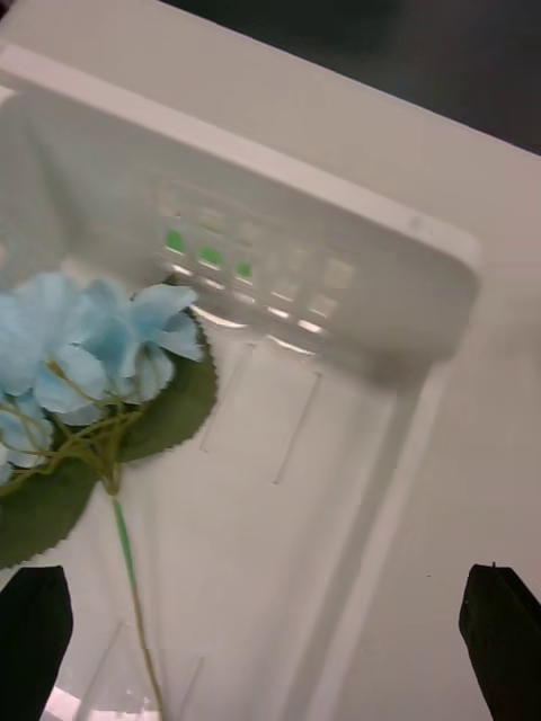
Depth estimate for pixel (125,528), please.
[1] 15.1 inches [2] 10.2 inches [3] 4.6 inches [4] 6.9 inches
2
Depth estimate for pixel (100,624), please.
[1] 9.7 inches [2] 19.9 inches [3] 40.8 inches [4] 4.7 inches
1
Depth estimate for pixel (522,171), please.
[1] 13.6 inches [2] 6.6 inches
1
